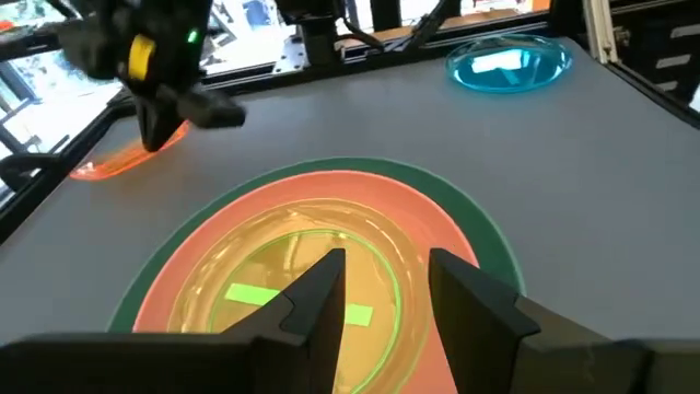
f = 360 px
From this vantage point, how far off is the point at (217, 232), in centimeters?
24.2 cm
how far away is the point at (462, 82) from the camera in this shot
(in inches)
18.0 in
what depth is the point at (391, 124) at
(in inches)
16.7 in
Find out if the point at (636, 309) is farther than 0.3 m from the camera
No
